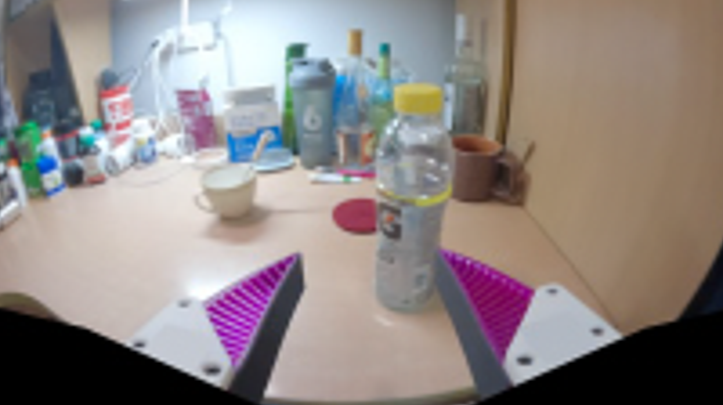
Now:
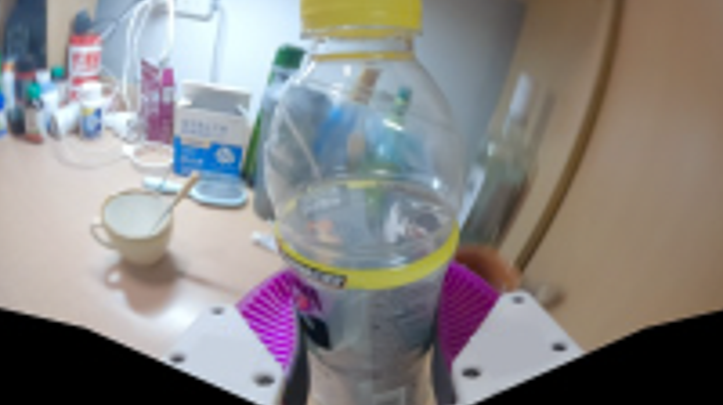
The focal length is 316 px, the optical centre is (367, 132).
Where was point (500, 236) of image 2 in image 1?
[481, 128]
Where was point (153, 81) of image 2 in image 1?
[192, 102]
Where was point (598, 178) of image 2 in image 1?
[526, 62]
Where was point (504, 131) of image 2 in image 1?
[457, 55]
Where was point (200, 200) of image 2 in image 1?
[260, 170]
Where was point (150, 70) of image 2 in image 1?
[186, 95]
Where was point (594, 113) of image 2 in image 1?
[512, 23]
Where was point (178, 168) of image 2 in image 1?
[234, 157]
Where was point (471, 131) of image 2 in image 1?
[444, 72]
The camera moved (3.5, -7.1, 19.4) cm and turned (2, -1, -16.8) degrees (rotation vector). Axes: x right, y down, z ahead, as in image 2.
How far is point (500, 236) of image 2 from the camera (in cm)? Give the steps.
Match in image 1: (481, 128)
Lens distortion: too large to triangulate
Estimated depth: about 43.9 cm
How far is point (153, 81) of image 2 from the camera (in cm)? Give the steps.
Match in image 1: (192, 102)
Lens distortion: too large to triangulate
Estimated depth: about 50.1 cm
